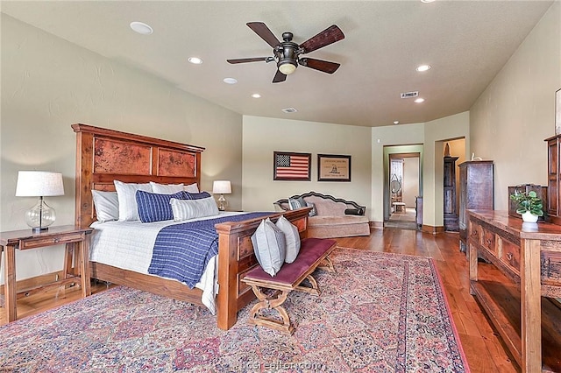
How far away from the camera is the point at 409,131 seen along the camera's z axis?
7.16 m

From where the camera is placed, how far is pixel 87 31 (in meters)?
2.97

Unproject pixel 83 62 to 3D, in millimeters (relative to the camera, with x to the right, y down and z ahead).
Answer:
(-2393, -1509, 3346)

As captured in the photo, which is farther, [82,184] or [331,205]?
[331,205]

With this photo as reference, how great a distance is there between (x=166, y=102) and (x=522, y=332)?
4840 mm

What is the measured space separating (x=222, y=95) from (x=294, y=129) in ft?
7.81

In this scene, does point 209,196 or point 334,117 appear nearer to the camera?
point 209,196

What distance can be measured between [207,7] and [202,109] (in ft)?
9.31

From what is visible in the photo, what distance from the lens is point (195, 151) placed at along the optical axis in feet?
16.1

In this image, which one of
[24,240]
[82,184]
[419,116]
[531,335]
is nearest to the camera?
[531,335]

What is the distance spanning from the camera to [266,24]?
9.00 ft

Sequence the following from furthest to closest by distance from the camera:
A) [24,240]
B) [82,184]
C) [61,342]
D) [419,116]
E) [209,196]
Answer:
1. [419,116]
2. [209,196]
3. [82,184]
4. [24,240]
5. [61,342]

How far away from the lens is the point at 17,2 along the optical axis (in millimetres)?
2518

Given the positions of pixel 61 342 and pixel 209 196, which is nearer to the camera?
pixel 61 342

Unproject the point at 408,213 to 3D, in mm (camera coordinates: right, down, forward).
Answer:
(5504, 1146, 11789)

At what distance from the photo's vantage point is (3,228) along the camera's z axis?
2.71m

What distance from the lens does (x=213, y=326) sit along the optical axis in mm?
2238

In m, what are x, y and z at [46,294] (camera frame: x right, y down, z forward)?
(-2.48, 1.15, 2.91)

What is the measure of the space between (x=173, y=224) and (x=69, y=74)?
219cm

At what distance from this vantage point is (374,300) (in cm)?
275

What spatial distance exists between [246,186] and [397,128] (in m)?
4.26

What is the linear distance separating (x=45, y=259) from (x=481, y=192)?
231 inches

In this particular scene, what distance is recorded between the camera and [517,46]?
10.3 feet
